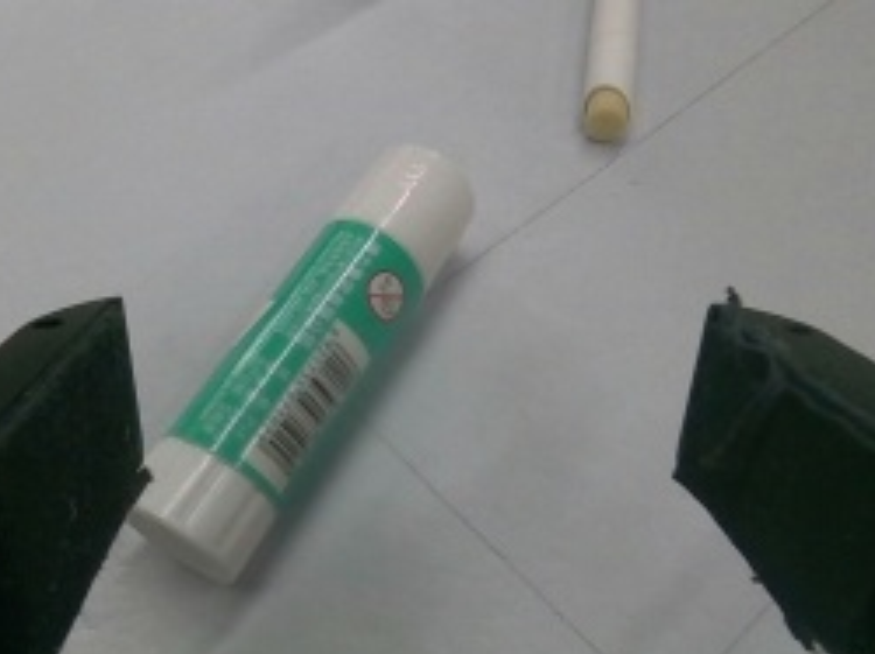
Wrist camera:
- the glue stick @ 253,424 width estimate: 2.3 centimetres
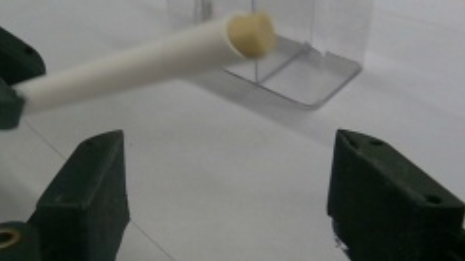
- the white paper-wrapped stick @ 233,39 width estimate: 1.1 centimetres
